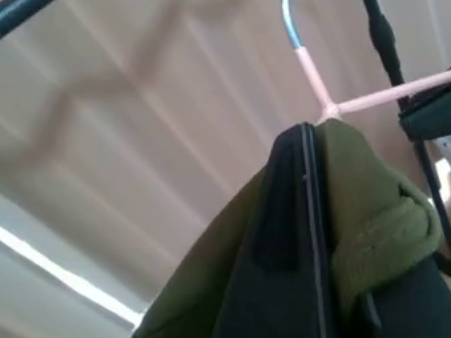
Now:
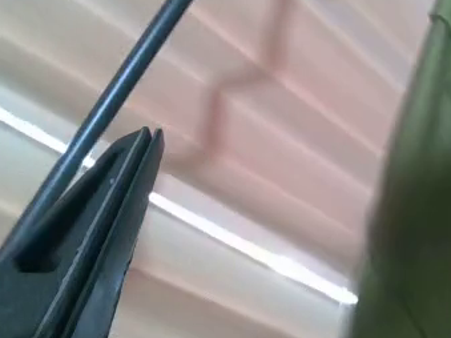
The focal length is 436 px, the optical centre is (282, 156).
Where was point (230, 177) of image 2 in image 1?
[56, 186]
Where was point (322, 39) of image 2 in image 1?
[199, 68]
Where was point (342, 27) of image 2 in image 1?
[222, 62]
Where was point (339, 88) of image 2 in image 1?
[204, 120]
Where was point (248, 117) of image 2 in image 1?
[94, 128]
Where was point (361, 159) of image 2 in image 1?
[207, 195]
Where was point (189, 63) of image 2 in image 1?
[39, 50]
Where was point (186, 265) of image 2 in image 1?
out of view
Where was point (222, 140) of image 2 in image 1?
[57, 144]
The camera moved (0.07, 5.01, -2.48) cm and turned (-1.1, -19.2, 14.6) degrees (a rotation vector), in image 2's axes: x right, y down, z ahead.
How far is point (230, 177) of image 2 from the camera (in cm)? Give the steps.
In image 1: (56, 186)
Lens distortion: small
Without the rotation = (56, 186) rotated by (1.1, 19.2, -14.6) degrees = (230, 208)
Shift in y = 208 - 177 = 31 px
Pixels from centre = 208 - 156 = 52 px
Depth = (focal length * move down - pixels from centre * move ahead) / shift = (436 * 5.01 - 52 * (-2.48)) / 31 = (2184.36 - (-128.96)) / 31 = 2313.32 / 31 = 74.6 cm
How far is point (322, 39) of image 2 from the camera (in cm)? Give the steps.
In image 1: (199, 68)
Lens distortion: small
Without the rotation = (199, 68) rotated by (1.1, 19.2, -14.6) degrees = (324, 66)
Shift in y = 66 - 39 = 27 px
Pixels from centre = 66 - 156 = -90 px
Depth = (focal length * move down - pixels from centre * move ahead) / shift = (436 * 5.01 - (-90) * (-2.48)) / 27 = (2184.36 - 223.2) / 27 = 1961.16 / 27 = 72.6 cm
